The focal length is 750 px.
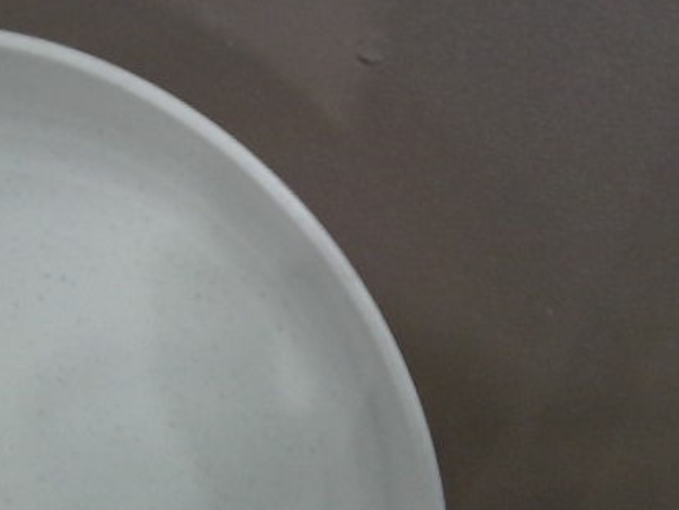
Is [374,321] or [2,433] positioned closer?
[374,321]

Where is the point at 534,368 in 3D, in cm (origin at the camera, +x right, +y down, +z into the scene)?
(4.0, 2.3, 15.6)

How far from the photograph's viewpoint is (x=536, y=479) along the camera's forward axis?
0.160 meters

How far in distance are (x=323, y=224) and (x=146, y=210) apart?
0.124 ft

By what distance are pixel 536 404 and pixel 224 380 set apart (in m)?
0.066

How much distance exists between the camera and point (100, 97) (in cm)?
14.5

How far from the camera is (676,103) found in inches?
5.67

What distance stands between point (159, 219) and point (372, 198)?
0.149 feet

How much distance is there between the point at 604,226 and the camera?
0.150 m

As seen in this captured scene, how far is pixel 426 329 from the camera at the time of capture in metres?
0.159

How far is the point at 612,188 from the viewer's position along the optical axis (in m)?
0.148

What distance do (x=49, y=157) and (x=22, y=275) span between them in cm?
2.7

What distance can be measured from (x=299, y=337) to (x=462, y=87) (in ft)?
0.199

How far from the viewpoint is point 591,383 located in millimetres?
155

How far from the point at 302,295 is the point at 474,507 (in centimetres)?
5.9

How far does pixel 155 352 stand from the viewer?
16.4 centimetres

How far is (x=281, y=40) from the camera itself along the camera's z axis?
15.4 centimetres

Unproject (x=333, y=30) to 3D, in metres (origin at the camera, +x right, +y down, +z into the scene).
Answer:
(-0.001, -0.046, 0.152)

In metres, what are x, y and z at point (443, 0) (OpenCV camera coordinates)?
(0.021, -0.050, 0.148)
